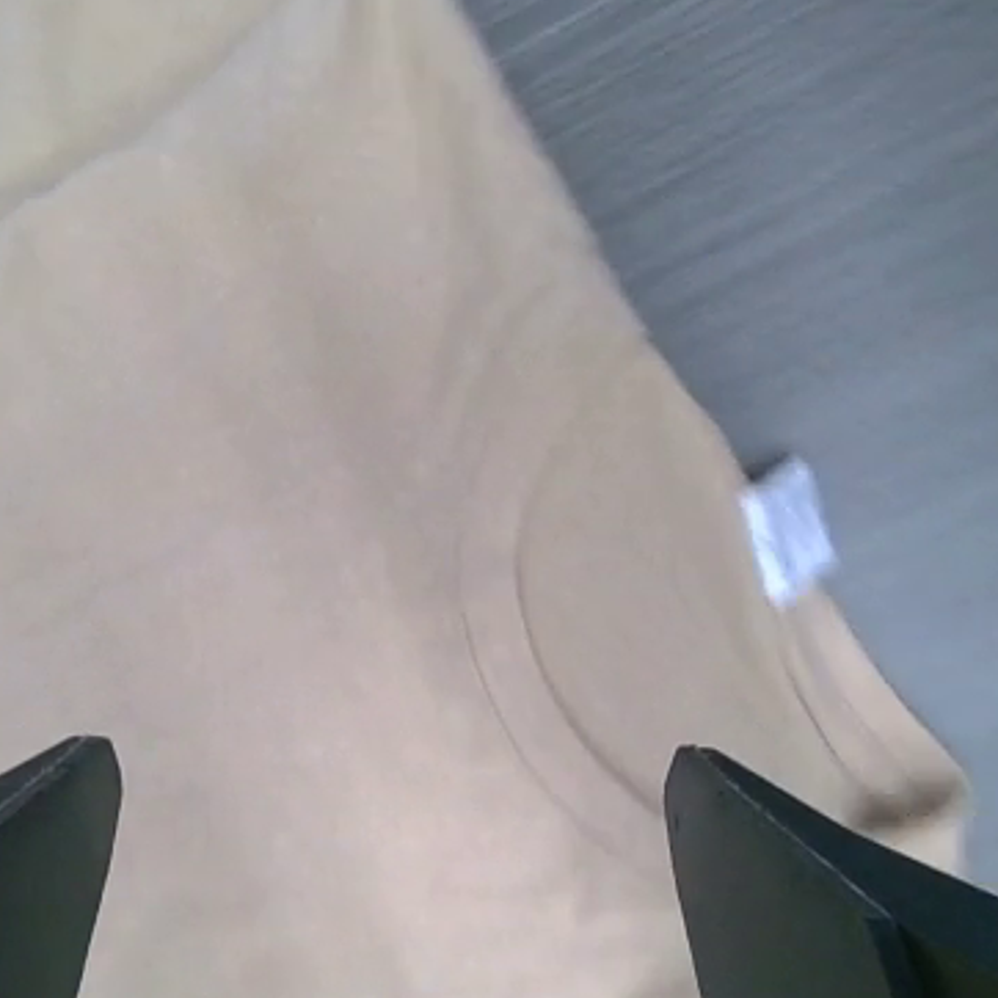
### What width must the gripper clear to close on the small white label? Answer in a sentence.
Measured across, the small white label comes to 2.1 centimeters.

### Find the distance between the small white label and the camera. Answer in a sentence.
By my estimate, the small white label is 30.4 centimeters from the camera.

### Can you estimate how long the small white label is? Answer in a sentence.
In real life, the small white label is about 4.0 centimeters long.

